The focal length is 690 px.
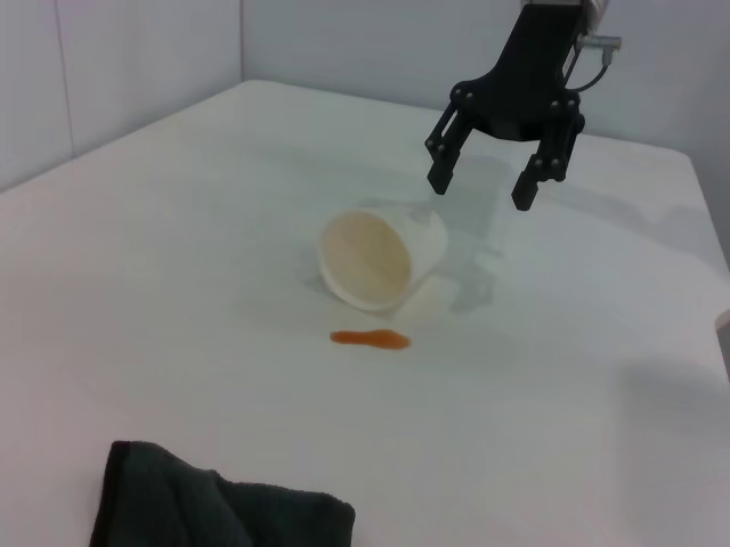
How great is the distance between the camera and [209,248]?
1.736 ft

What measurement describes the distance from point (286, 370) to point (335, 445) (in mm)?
66

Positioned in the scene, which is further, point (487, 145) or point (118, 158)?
point (487, 145)

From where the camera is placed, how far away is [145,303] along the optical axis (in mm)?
456

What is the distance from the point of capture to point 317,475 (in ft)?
1.111

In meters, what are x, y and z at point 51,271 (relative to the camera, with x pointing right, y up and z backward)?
(-0.208, 0.003, -0.478)

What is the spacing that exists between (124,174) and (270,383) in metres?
0.330

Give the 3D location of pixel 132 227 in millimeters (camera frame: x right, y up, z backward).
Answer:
(-176, 39, -549)

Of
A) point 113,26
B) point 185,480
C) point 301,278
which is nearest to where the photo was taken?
point 185,480

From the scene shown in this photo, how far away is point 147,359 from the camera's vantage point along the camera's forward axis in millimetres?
404

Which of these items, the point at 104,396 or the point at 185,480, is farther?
the point at 104,396

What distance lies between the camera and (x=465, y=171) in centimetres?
74.0

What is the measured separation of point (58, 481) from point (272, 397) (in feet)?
0.374

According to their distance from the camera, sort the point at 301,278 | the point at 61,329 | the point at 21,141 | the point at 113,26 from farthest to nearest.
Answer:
the point at 113,26, the point at 21,141, the point at 301,278, the point at 61,329

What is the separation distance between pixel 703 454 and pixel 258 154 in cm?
50.0

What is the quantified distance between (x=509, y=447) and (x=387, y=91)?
0.650 m

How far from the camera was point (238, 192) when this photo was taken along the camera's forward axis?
0.631 m

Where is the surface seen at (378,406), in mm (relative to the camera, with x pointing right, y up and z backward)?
(12, -73, -389)

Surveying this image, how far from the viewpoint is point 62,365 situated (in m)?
0.392

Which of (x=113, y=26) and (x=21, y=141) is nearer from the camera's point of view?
(x=21, y=141)

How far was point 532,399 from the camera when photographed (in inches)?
16.07

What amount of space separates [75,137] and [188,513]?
1.542 ft

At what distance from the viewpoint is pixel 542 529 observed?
1.064ft
